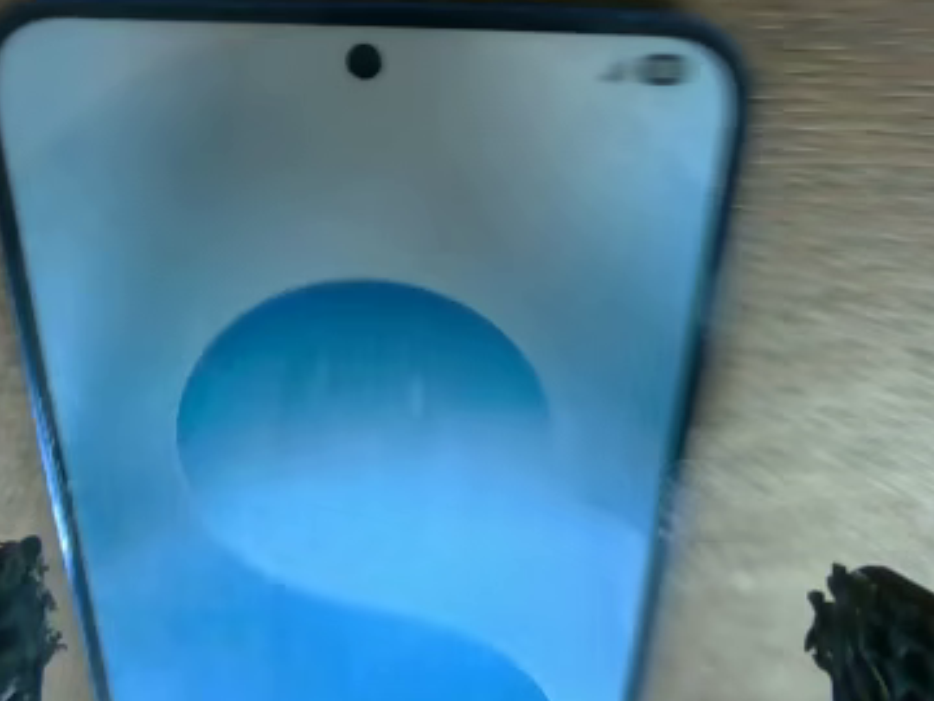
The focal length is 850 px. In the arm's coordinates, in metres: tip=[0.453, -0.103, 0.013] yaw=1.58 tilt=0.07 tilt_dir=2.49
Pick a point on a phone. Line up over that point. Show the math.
Phone: pixel (361, 209)
Where the gripper would land: (443, 537)
Offset right in the image ≈ -0.009 m
Offset up in the image ≈ 0.043 m
Image right, in the arm's axes = (cos(yaw), sin(yaw)) = (cos(1.58), sin(1.58)) = (-0.009, 1.000)
Image up, in the arm's axes = (-sin(yaw), cos(yaw)) = (-1.000, -0.009)
Move = offset right * image right + offset up * image up = -0.009 * (-0.009, 1.000) + 0.043 * (-1.000, -0.009) = (-0.043, -0.009) m
New position = tip + move = (0.453, -0.103) + (-0.043, -0.009) = (0.410, -0.112) m
Length of the move = sqrt((-0.043)^2 + (-0.009)^2) = 0.044 m
Lined up to begin with (within 0.02 m)? 0.044 >= 0.02, so no
